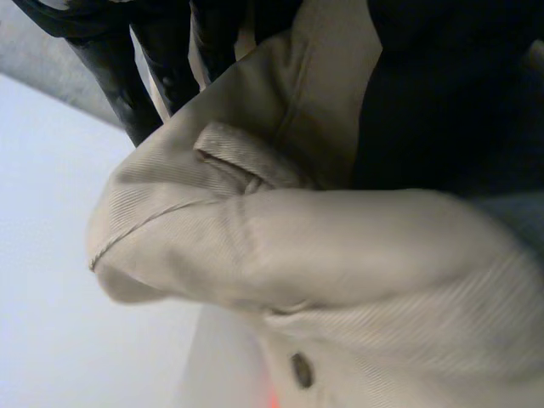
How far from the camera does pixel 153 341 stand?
503 mm

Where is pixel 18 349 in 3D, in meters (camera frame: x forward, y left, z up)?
(0.456, 0.351, -0.197)

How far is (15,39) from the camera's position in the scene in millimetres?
484

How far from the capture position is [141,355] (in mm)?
497

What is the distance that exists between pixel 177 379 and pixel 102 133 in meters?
0.393

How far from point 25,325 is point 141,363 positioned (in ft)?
0.548

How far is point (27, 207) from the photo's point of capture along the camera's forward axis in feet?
1.558

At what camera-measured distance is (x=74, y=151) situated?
49.8 cm

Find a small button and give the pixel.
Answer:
[301,370]

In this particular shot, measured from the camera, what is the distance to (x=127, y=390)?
485 millimetres

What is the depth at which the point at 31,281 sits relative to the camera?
18.47 inches

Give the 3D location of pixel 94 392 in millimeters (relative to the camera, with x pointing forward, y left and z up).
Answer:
(474, 255, -266)

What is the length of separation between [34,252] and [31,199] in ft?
0.254

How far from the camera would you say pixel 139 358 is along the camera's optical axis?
0.496 meters

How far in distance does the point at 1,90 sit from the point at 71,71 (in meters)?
0.104
